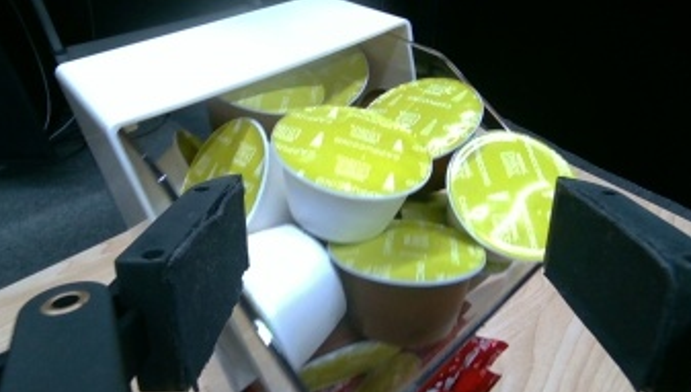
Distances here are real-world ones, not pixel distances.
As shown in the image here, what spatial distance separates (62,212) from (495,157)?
1553 mm

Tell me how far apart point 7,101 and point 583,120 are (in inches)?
64.39

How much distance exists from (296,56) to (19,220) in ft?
5.104

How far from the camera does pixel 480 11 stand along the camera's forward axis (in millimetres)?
1271

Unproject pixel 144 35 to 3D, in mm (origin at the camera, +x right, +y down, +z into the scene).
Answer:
(-732, -585, 1608)

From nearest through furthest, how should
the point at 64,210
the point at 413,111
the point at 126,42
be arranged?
the point at 413,111
the point at 64,210
the point at 126,42

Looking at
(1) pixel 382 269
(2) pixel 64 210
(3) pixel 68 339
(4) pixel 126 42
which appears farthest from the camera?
(4) pixel 126 42

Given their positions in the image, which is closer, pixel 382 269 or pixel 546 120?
pixel 382 269

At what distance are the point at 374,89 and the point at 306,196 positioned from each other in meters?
0.116

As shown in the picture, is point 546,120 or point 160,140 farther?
point 546,120

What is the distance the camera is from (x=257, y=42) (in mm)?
186

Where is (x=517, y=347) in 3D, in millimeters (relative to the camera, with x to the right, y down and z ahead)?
(136, 119, 352)

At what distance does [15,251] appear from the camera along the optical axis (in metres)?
1.279

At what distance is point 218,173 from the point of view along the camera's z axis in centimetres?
16.4

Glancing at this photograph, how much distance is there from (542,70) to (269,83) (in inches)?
48.71

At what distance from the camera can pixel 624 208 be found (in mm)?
81

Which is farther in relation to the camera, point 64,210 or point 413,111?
point 64,210

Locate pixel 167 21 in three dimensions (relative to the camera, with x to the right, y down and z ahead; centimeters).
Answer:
(-67.6, -66.2, 167.0)

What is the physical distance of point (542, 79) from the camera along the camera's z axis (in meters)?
1.238

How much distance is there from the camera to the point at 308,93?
0.187 metres

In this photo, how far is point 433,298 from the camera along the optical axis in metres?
0.133

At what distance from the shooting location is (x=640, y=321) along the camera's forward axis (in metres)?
0.071

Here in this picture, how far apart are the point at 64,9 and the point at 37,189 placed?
2.007ft
